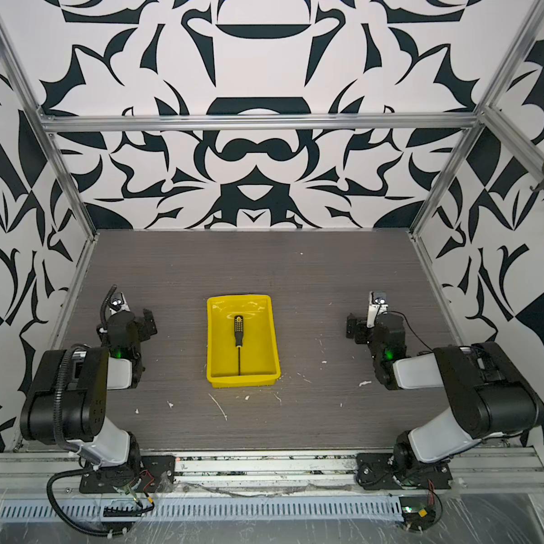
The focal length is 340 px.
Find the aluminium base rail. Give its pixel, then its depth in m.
(32, 477), 0.770 m
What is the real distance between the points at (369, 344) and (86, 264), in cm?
93.9
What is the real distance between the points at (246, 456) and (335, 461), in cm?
20.0
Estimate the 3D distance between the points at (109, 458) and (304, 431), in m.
0.44
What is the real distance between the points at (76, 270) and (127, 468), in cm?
74.7
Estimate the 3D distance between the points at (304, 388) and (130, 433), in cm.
43.5
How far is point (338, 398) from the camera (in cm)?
86.4
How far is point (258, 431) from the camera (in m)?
0.82
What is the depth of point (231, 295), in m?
0.98
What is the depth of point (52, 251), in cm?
104.7
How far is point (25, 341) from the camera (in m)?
0.91
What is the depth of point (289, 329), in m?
0.99
